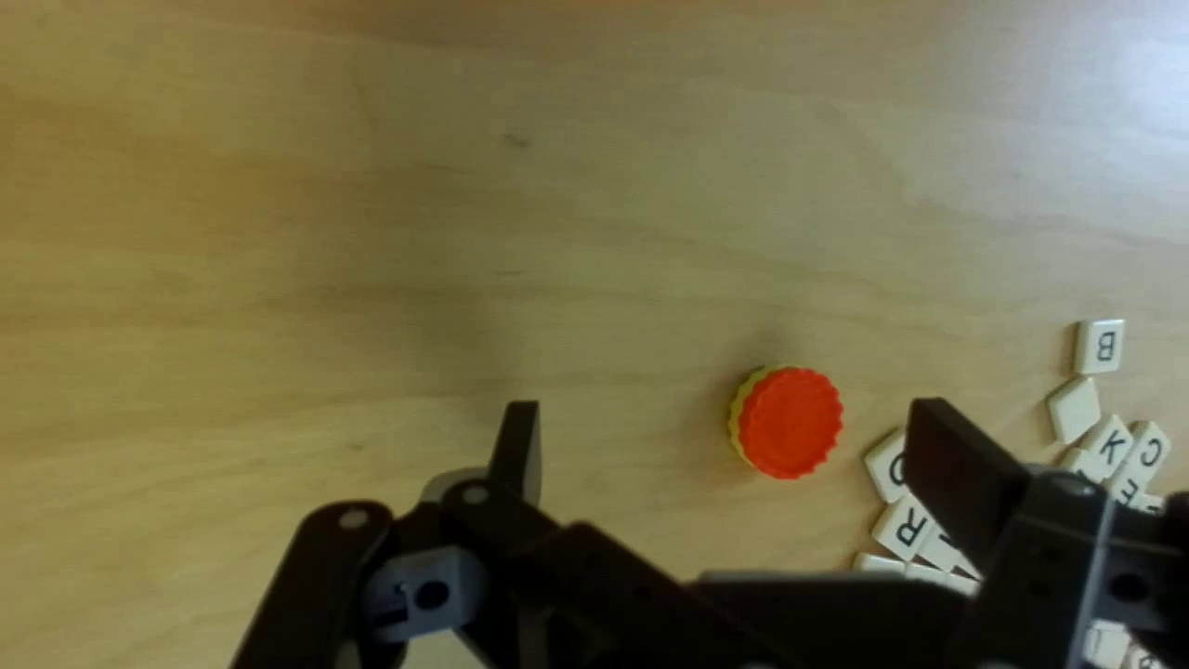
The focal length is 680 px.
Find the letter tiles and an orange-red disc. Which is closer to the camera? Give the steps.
Letter tiles: at (903, 528), depth ≈ 22.2 cm
Orange-red disc: at (794, 424), depth ≈ 19.0 cm
Comparison: 19.0 < 22.2
Closer to the camera: orange-red disc
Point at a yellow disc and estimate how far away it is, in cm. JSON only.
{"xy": [734, 424], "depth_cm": 19.1}
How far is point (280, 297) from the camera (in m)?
0.149
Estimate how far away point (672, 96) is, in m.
0.175
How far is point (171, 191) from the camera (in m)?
0.140
